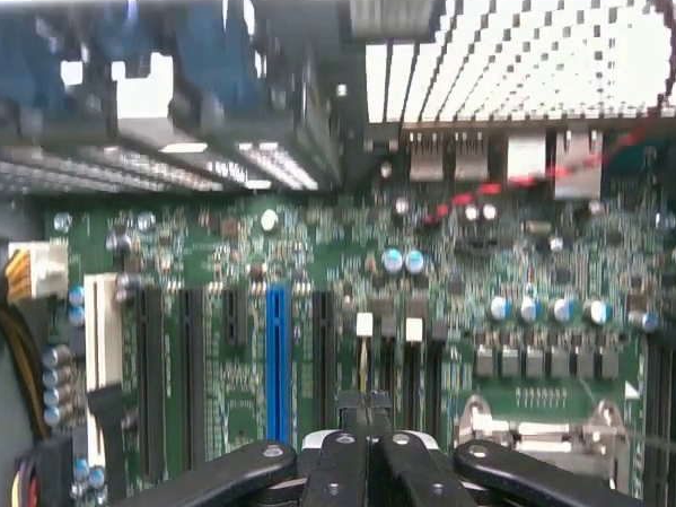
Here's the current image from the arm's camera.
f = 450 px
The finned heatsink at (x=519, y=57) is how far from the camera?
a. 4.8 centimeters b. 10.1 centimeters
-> b
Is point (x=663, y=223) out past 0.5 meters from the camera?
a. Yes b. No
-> b
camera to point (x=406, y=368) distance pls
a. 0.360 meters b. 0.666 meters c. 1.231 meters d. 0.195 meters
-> d
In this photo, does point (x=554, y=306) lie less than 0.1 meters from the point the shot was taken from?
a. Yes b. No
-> b
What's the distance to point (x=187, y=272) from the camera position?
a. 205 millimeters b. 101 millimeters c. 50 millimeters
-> a
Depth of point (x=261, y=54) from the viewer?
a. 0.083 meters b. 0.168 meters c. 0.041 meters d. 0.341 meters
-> a
